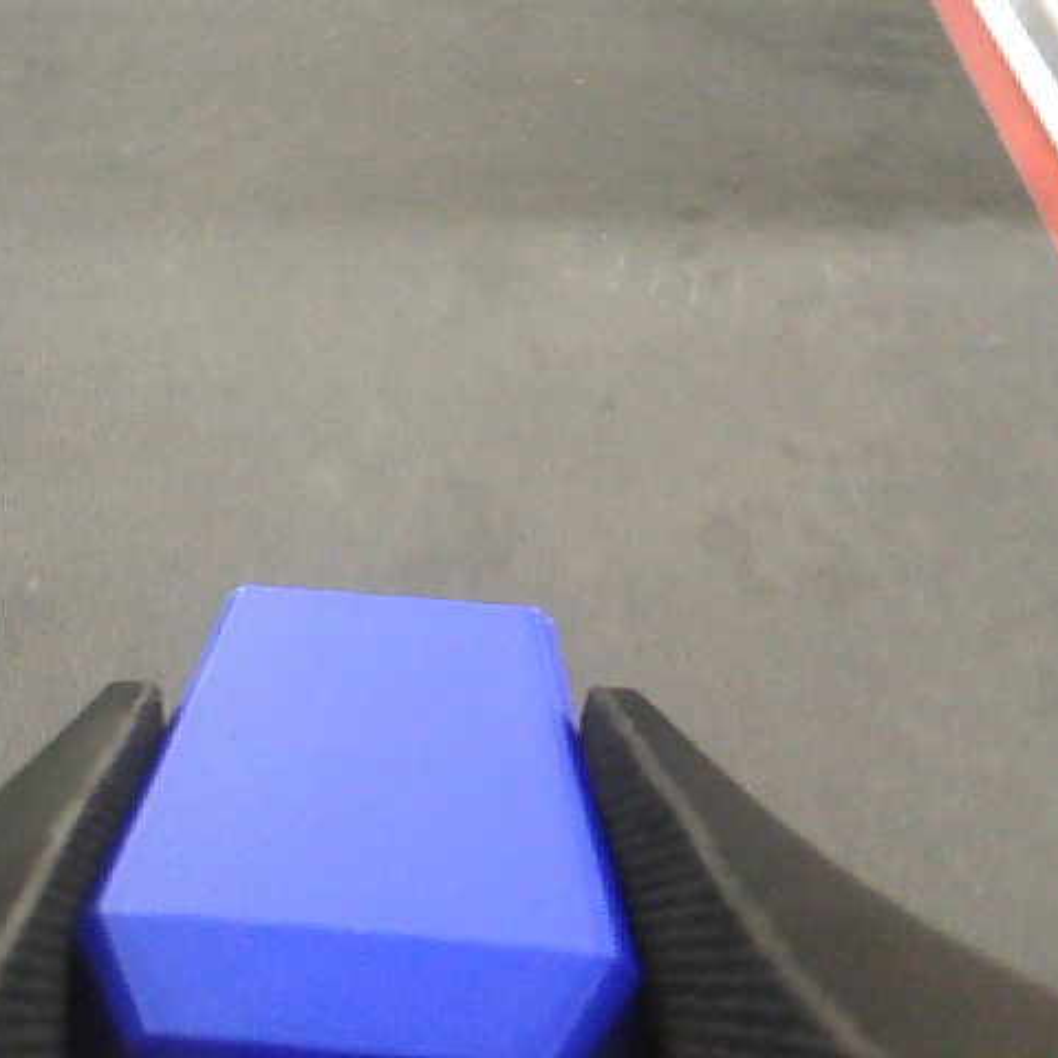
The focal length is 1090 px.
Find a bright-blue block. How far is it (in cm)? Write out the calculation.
Pixel: (360, 869)
Opposite edges: (133, 823), (591, 823)
Size in pixels = 591 - 133 = 458 px
True size ≈ 4.1 cm
Depth = focal length × true size / size in pixels = 1090 × 4.1 / 458 = 9.8 cm
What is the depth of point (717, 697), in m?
0.402
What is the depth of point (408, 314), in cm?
53.9
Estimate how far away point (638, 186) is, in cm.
60.6
